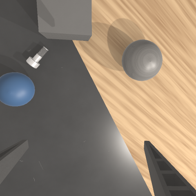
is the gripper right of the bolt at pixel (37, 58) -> yes
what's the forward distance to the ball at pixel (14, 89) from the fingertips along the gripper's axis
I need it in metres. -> approx. 0.090 metres
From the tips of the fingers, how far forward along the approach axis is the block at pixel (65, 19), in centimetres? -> approx. 9.5 centimetres
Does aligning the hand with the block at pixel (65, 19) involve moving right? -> no
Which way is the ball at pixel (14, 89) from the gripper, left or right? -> left
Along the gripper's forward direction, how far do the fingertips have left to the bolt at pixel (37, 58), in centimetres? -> approx. 12.6 centimetres
